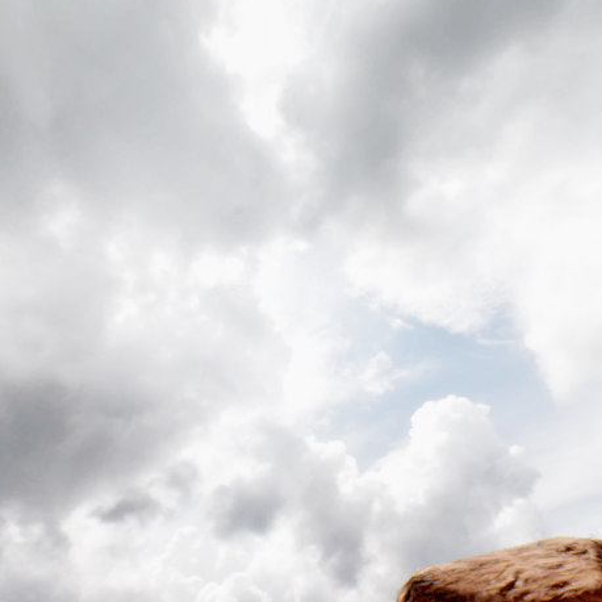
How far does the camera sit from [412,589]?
16738mm

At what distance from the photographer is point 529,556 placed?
18.0 meters

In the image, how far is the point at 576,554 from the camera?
1726cm

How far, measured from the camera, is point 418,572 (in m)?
17.9

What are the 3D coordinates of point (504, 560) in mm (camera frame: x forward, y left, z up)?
(17714, -9034, -11762)

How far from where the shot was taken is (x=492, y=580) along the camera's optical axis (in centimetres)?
1614

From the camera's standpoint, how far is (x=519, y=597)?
1475 centimetres

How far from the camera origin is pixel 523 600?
14.6 m

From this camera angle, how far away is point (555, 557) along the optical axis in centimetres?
1730

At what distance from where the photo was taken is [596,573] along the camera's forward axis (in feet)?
49.8
